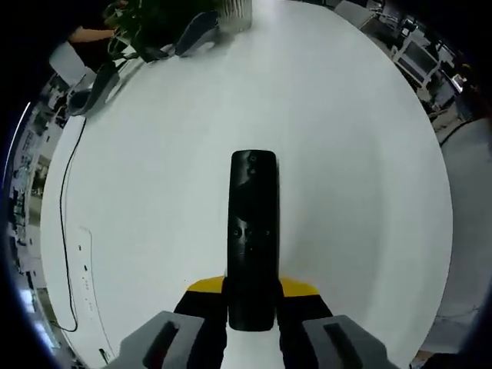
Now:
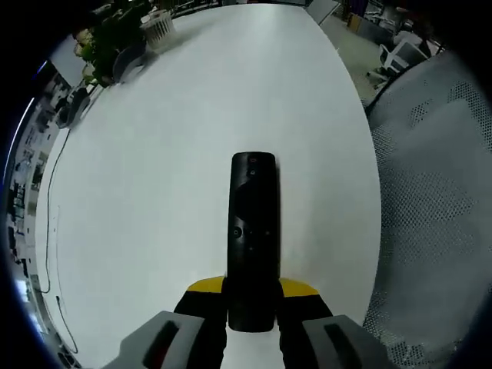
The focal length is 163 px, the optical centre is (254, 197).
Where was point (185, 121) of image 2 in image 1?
[367, 140]
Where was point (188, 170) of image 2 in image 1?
[391, 195]
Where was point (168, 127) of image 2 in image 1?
[353, 141]
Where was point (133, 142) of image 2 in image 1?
[305, 148]
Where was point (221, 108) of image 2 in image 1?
[387, 136]
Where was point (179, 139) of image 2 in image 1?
[372, 161]
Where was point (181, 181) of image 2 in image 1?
[388, 206]
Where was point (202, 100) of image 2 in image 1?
[368, 119]
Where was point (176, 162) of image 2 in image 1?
[380, 187]
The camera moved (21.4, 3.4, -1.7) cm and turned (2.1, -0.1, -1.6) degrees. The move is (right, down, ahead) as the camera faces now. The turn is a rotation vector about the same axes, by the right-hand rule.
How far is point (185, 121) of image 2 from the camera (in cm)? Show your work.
In image 1: (367, 140)
Lens distortion: too large to triangulate
Depth by eye ~ 16.5 cm
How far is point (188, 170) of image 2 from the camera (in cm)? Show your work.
In image 1: (391, 195)
Lens distortion: too large to triangulate
Depth by eye ~ 14.9 cm
